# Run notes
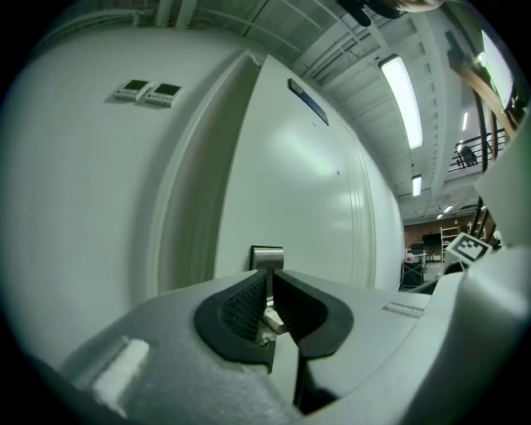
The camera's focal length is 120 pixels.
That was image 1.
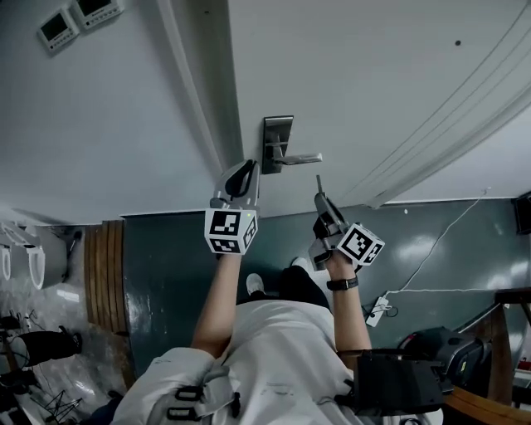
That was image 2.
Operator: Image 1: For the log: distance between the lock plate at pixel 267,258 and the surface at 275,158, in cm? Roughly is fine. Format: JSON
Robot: {"answer_cm": 21}
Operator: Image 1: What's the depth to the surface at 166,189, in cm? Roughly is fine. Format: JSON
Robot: {"answer_cm": 19}
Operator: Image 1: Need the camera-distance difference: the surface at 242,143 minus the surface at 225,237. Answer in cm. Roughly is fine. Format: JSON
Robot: {"answer_cm": 4}
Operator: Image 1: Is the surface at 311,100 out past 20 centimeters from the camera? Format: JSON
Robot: {"answer": true}
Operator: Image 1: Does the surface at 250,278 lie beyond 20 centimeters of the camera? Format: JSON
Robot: {"answer": false}
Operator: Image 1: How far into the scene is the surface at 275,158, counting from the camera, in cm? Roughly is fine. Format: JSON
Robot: {"answer_cm": 27}
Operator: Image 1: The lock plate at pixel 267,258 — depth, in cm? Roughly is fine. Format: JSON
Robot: {"answer_cm": 21}
